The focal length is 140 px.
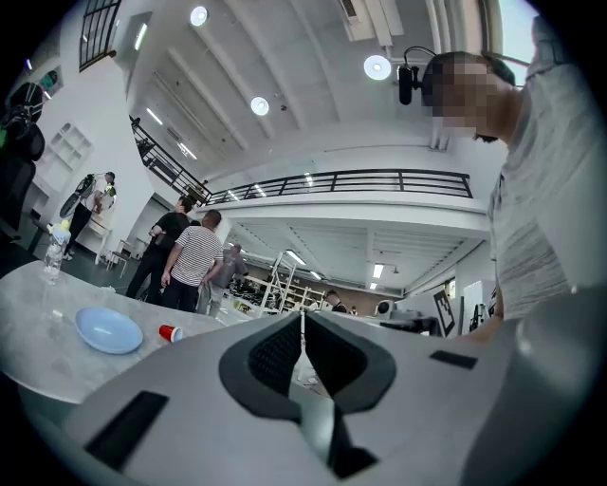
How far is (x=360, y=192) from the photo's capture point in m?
2.140

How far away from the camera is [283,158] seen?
4.551 m

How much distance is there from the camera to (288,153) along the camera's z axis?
4.338 metres

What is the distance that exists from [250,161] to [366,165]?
4260mm

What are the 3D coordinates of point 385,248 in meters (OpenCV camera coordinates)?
(1.923, 0.188, 3.027)

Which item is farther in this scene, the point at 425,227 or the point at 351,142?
the point at 351,142

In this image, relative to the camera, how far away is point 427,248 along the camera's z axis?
8.348ft

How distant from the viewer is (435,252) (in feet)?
8.432

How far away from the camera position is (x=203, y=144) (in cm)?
559.8

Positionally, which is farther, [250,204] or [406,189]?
[250,204]

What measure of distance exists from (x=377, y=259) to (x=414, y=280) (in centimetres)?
230.9

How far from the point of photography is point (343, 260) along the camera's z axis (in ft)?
14.756

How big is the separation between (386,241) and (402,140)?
112.57 inches

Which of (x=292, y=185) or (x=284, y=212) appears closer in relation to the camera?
(x=284, y=212)

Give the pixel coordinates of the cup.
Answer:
(172, 332)

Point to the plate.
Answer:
[110,330]

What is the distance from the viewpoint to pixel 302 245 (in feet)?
13.760

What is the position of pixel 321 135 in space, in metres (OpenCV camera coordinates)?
(0.621, -3.455, 4.075)

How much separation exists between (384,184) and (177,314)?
10.594 feet
